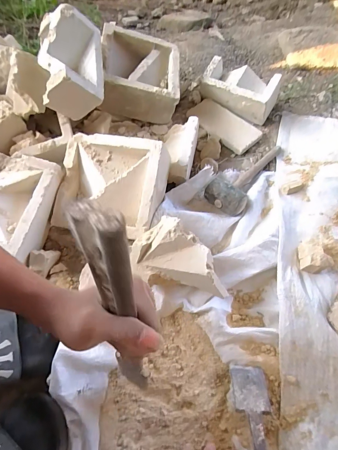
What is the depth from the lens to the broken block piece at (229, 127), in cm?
83.7
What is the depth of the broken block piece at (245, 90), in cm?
85.6
